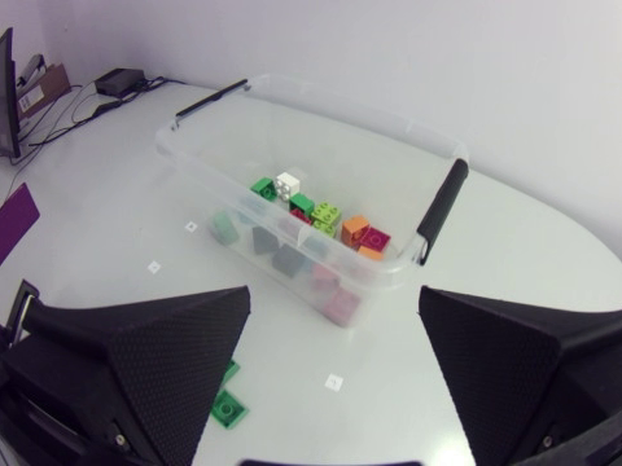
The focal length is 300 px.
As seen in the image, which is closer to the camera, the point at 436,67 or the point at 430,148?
the point at 430,148

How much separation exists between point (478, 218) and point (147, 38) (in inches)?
42.34

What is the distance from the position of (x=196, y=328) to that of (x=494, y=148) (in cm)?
57.5

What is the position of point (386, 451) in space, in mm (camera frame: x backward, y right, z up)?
(-235, 71, -227)

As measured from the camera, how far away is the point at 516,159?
17.80 inches

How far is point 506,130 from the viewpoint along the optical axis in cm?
42.8

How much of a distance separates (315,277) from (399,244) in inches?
6.41

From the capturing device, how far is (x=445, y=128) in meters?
0.497

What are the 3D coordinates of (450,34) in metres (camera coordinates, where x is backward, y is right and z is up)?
(-0.368, 0.226, 0.332)

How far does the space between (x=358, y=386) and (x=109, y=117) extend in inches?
35.75

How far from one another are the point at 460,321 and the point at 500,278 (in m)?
0.367

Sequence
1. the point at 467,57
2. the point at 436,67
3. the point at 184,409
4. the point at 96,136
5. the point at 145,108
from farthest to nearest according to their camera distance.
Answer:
the point at 145,108
the point at 96,136
the point at 436,67
the point at 467,57
the point at 184,409

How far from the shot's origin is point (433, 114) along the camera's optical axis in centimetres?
49.2

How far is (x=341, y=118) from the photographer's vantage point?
1.071ft

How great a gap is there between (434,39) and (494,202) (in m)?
0.310

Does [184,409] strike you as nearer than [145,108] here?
Yes

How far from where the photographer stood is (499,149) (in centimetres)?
46.1

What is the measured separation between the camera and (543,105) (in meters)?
0.352

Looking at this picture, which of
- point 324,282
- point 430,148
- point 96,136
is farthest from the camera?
point 96,136

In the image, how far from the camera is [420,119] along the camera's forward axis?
0.511m

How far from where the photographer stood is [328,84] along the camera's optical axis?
0.564m

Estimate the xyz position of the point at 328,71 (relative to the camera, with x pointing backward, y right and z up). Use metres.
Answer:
(-0.543, 0.031, 0.332)
